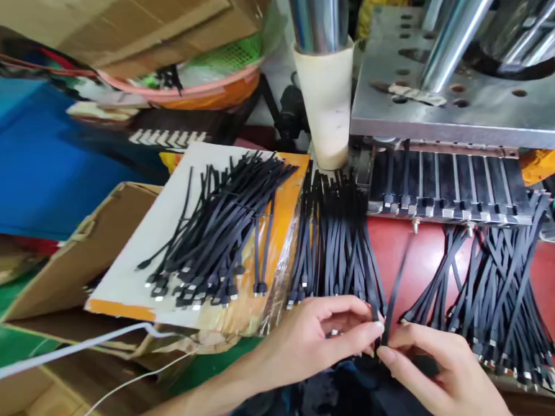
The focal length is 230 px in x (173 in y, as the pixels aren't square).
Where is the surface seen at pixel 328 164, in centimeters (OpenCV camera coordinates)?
(9.5, -10.3, 39.1)

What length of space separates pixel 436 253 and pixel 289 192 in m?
0.281

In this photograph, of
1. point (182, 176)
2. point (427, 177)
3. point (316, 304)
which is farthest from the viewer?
point (182, 176)

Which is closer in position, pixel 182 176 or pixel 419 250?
pixel 419 250

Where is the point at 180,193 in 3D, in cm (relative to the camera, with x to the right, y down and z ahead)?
(-15.9, -3.5, 46.9)

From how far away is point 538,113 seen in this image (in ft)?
0.410

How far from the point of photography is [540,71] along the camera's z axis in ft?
0.558

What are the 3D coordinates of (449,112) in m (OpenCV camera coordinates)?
(0.135, -0.102, 0.148)

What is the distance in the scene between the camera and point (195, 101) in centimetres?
57.5

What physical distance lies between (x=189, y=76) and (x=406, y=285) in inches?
27.00

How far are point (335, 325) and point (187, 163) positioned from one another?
445 millimetres

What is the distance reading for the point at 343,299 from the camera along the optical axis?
0.212 m

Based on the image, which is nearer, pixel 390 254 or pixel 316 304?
pixel 316 304

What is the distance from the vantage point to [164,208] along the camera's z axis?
1.512ft

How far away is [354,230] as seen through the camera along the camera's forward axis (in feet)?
1.144

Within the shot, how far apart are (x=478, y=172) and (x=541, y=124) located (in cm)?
14.8

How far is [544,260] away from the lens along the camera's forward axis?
0.807 feet

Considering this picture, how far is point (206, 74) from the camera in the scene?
559mm

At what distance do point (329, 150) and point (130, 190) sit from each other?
0.589 meters

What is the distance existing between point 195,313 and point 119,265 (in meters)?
0.162

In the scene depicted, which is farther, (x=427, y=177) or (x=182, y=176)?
(x=182, y=176)

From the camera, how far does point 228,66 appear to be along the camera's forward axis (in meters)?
0.546

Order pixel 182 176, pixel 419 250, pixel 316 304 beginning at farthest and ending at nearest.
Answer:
pixel 182 176 → pixel 419 250 → pixel 316 304
